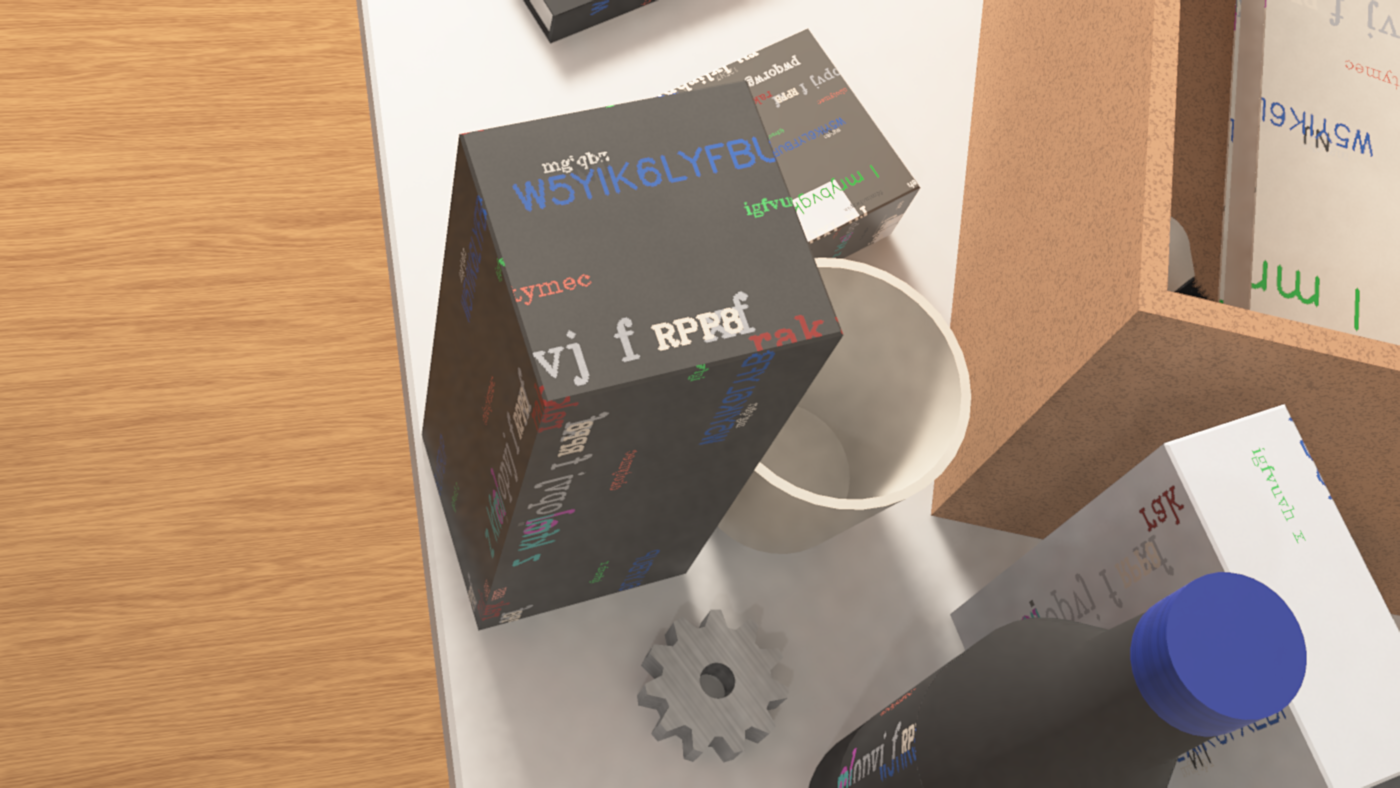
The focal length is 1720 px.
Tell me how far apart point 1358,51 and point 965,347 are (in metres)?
0.169

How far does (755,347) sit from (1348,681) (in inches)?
6.58

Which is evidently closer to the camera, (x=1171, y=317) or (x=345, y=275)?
(x=1171, y=317)

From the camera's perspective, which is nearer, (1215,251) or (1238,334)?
(1238,334)

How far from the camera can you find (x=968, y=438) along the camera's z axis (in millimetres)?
568

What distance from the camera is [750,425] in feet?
1.422

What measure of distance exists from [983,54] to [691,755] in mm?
296

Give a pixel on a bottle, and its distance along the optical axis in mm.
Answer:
(1085, 697), 375 mm

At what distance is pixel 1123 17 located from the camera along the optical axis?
1.650 feet

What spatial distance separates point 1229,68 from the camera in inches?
27.14

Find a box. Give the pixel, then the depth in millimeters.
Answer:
[613,343], 378 millimeters

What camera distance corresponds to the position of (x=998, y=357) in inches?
21.81

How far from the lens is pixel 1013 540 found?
1.956ft

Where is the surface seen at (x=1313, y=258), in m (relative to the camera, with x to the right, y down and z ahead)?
(0.201, -0.044, 0.562)

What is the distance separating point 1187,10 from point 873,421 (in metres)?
0.250

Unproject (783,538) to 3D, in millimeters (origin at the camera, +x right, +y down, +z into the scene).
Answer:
(27, 46, 550)

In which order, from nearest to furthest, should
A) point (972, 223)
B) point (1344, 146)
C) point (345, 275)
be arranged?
point (1344, 146), point (972, 223), point (345, 275)

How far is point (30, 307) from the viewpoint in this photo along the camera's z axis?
1.344m

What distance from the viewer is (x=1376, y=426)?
47.9cm
